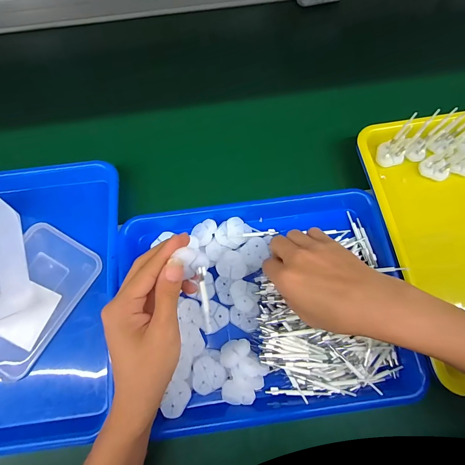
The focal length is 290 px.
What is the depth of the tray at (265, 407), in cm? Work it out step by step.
Edges: (118, 277), (388, 237)
Real size ≈ 32.2 cm
Size in pixels = sqrt((388 - 118)^2 + (277 - 237)^2) = 273 px
Distance from the camera = focal length * real size / size in pixels = 290 * 32.2 / 273 = 34.2 cm
